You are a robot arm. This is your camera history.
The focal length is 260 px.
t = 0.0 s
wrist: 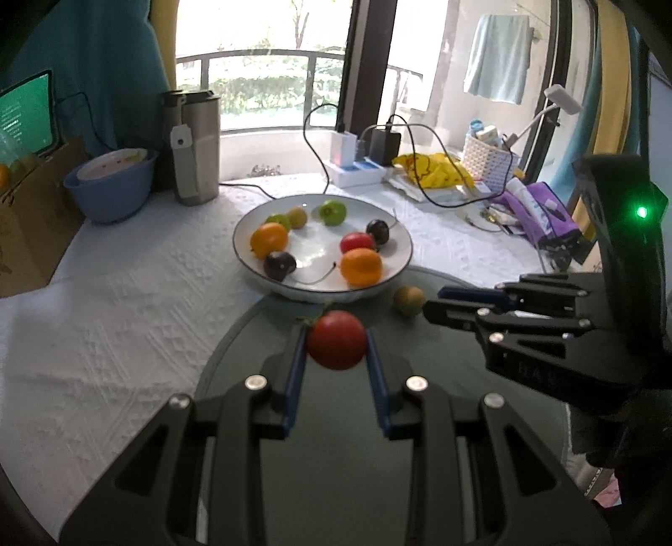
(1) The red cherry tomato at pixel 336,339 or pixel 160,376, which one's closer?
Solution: the red cherry tomato at pixel 336,339
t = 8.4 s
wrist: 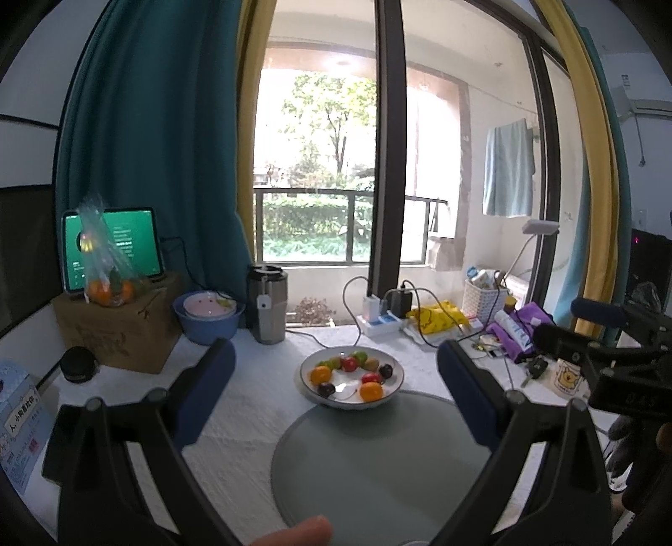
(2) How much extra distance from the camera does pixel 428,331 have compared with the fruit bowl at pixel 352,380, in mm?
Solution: 126 mm
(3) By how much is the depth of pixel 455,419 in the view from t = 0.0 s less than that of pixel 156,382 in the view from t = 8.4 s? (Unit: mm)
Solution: 286 mm
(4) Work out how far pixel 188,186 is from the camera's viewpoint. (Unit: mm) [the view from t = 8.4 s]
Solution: 505 mm
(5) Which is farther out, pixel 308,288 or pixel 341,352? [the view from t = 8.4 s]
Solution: pixel 308,288
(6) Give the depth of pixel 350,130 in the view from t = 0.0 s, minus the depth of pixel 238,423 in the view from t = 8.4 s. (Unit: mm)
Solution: 163 mm
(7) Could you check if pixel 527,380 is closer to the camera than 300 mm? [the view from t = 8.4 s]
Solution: no
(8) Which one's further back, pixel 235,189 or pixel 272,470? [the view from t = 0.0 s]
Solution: pixel 235,189
